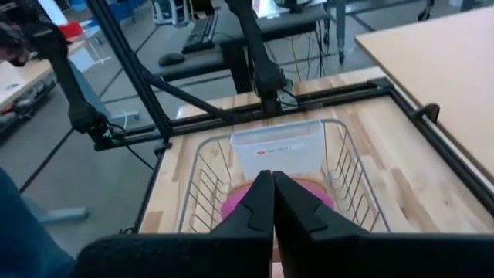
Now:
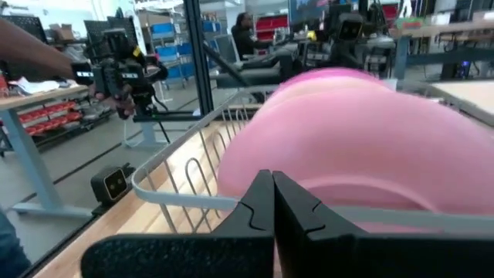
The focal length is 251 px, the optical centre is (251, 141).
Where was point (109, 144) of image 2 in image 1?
[63, 131]
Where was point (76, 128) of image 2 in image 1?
[14, 120]
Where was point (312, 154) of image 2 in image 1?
out of view
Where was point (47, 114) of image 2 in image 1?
out of view
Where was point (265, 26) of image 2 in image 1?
out of view
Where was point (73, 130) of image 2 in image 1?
[12, 123]
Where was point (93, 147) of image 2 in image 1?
[45, 138]
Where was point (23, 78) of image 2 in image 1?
out of view
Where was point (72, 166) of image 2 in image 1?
[33, 166]
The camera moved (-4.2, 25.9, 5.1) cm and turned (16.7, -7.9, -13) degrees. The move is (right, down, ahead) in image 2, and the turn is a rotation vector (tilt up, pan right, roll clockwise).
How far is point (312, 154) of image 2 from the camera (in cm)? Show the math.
Same point in image 1: out of view, so can't triangulate
Estimated depth ≈ 14.5 cm
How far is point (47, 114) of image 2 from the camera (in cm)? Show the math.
Same point in image 1: out of view, so can't triangulate
Estimated depth ≈ 311.4 cm
